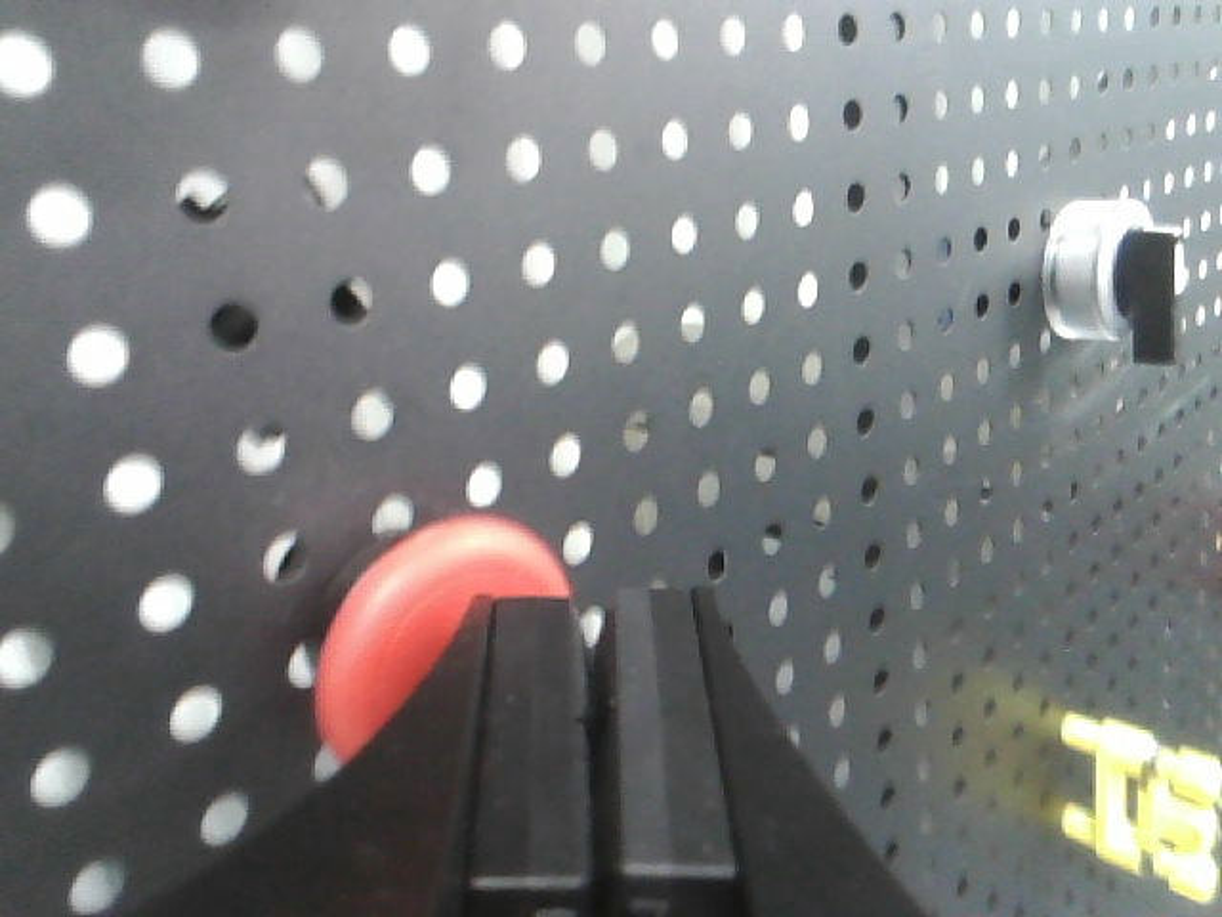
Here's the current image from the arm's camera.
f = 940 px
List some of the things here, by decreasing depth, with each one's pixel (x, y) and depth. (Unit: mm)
- white knob with black handle: [1110, 272], 237 mm
- black perforated metal panel: [743, 297], 179 mm
- red round button: [398, 619], 132 mm

